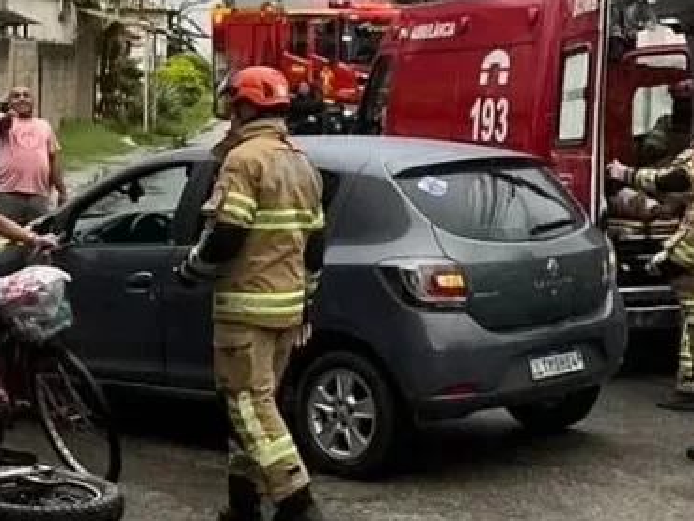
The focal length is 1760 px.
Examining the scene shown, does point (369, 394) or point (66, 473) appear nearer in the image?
point (66, 473)

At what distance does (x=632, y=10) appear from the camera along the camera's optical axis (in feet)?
37.8

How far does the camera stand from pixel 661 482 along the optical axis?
8.13 m

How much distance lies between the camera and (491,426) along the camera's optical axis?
9.38 meters

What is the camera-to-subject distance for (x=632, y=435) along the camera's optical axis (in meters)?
9.16

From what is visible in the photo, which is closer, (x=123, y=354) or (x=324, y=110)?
(x=123, y=354)

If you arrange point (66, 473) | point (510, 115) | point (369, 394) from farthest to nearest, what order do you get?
point (510, 115)
point (369, 394)
point (66, 473)

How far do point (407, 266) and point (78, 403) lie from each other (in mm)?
1553

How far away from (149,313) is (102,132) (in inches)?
1171

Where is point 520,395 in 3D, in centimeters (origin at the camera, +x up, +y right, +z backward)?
(-61, 78, -797)

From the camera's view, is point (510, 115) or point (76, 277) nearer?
point (76, 277)

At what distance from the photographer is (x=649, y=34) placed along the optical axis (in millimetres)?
12567

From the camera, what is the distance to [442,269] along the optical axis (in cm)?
784

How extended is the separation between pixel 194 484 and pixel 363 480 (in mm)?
764

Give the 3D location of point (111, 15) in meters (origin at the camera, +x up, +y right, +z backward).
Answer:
(6.24, -5.99, -45.12)

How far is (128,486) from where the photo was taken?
796cm

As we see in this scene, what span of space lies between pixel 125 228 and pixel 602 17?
3.17m

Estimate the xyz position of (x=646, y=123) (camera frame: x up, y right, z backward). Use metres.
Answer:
(1.00, 2.18, -12.78)

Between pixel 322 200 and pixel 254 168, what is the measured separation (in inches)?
57.8

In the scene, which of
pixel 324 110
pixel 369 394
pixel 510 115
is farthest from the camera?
pixel 324 110

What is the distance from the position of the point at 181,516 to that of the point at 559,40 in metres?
4.73

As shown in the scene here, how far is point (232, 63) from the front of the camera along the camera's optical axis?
113 feet

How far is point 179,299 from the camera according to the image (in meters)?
8.49
